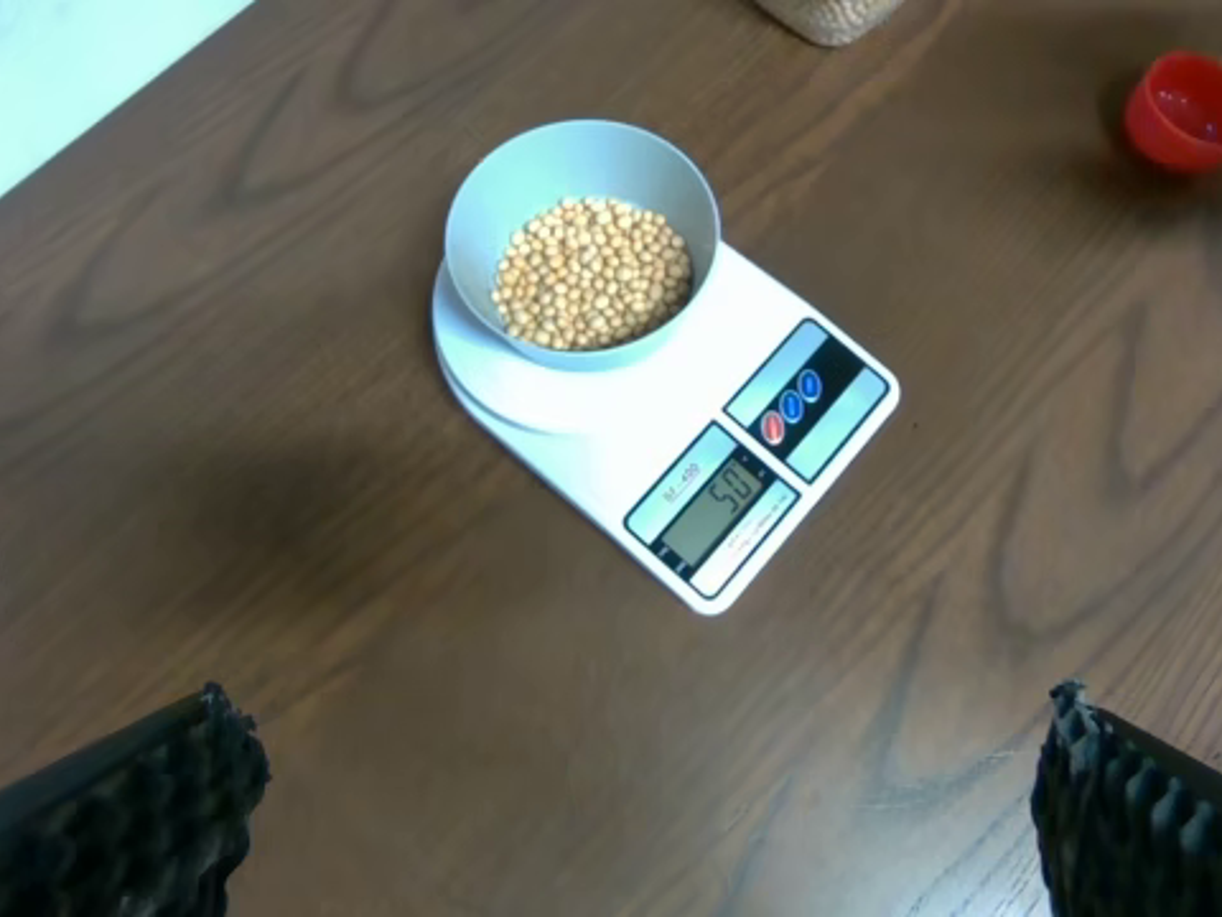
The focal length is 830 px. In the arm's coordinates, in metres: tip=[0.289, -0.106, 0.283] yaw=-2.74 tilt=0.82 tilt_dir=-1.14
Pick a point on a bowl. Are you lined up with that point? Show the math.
Bowl: at (576, 156)
Where the gripper would land if lowered vertically: (665, 768)
Offset right in the picture ~ -0.042 m
Offset up in the picture ~ 0.273 m
Picture right, in the arm's axes = (cos(yaw), sin(yaw)) = (cos(-2.74), sin(-2.74)) = (-0.920, -0.391)
Picture up, in the arm's axes = (-sin(yaw), cos(yaw)) = (0.391, -0.920)
Move = offset right * picture right + offset up * picture up = -0.042 * (-0.920, -0.391) + 0.273 * (0.391, -0.920) = (0.145, -0.235) m
Target = tip + move = (0.289, -0.106) + (0.145, -0.235) = (0.434, -0.341) m
Distance to move = sqrt(0.145**2 + (-0.235)**2) = 0.276 m
Lined up (within 0.02 m)? 0.276 >= 0.02, so no
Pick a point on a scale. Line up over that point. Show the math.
Scale: at (693, 444)
Where the gripper would land if lowered vertically: (665, 768)
Offset right in the picture ~ 0.014 m
Offset up in the picture ~ 0.145 m
Picture right, in the arm's axes = (cos(yaw), sin(yaw)) = (cos(-2.74), sin(-2.74)) = (-0.920, -0.391)
Picture up, in the arm's axes = (-sin(yaw), cos(yaw)) = (0.391, -0.920)
Move = offset right * picture right + offset up * picture up = 0.014 * (-0.920, -0.391) + 0.145 * (0.391, -0.920) = (0.044, -0.139) m
Target = tip + move = (0.289, -0.106) + (0.044, -0.139) = (0.333, -0.245) m
Distance to move = sqrt(0.044**2 + (-0.139)**2) = 0.146 m
Lined up already (within 0.02 m)? 0.146 >= 0.02, so no
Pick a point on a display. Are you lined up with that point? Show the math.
Display: at (693, 533)
Where the gripper would land if lowered vertically: (665, 768)
Offset right in the picture ~ 0.013 m
Offset up in the picture ~ 0.103 m
Picture right, in the arm's axes = (cos(yaw), sin(yaw)) = (cos(-2.74), sin(-2.74)) = (-0.920, -0.391)
Picture up, in the arm's axes = (-sin(yaw), cos(yaw)) = (0.391, -0.920)
Move = offset right * picture right + offset up * picture up = 0.013 * (-0.920, -0.391) + 0.103 * (0.391, -0.920) = (0.028, -0.100) m
Target = tip + move = (0.289, -0.106) + (0.028, -0.100) = (0.317, -0.206) m
Distance to move = sqrt(0.028**2 + (-0.100)**2) = 0.104 m
Lined up (within 0.02 m)? 0.104 >= 0.02, so no
